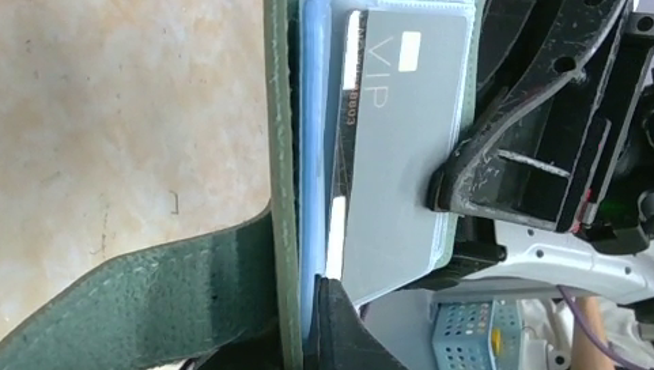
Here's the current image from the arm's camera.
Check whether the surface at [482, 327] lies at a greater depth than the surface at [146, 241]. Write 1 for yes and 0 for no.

1

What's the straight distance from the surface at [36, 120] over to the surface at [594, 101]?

24.6 centimetres.

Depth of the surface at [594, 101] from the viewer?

24.0 centimetres.

